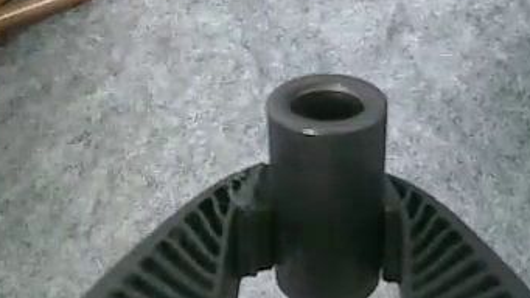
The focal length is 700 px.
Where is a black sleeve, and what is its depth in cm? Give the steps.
Location: (324, 182)
Endpoints: (269, 192), (384, 192)
Apparent span = 384 - 269 = 115 px
Physical span ≈ 1.9 cm
Depth = focal length * physical span / apparent span = 700 * 1.9 / 115 = 11.6 cm
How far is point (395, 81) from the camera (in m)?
0.244
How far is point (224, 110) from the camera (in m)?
0.258
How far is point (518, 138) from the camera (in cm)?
22.6
